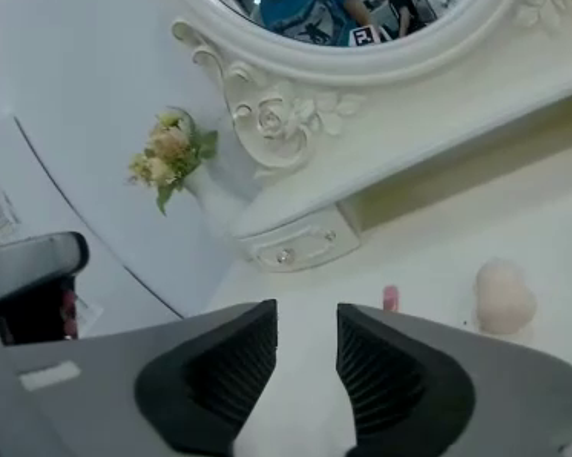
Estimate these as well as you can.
- the pink stick observed depth: 20.6 centimeters
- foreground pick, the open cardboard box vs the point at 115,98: open cardboard box not visible
- the point at 120,264 or the point at 466,57 farther away: the point at 120,264
- foreground pick, the point at 440,94 vs the point at 514,206: the point at 514,206
